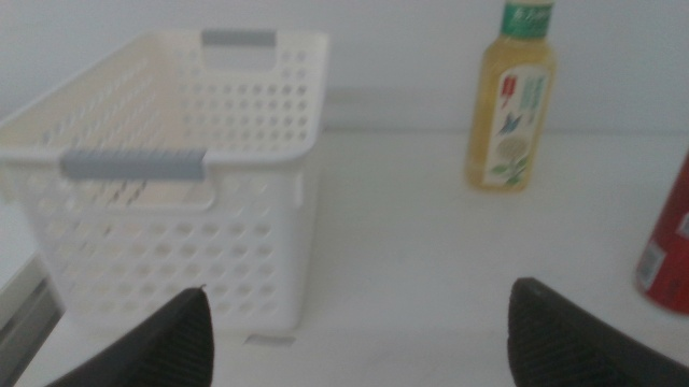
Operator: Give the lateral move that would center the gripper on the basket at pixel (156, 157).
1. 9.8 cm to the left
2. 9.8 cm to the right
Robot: 1
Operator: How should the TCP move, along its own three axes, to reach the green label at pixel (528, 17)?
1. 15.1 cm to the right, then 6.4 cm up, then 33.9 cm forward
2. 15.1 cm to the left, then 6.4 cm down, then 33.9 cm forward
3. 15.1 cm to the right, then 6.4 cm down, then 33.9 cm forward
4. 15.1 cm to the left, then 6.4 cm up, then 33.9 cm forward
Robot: 1
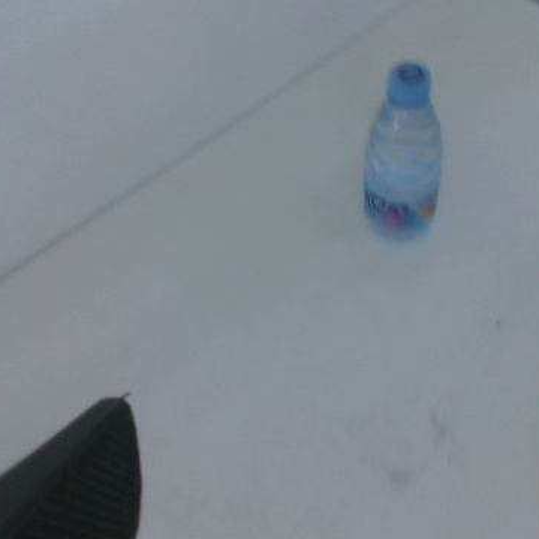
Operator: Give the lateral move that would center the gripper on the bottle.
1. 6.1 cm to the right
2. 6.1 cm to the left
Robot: 1
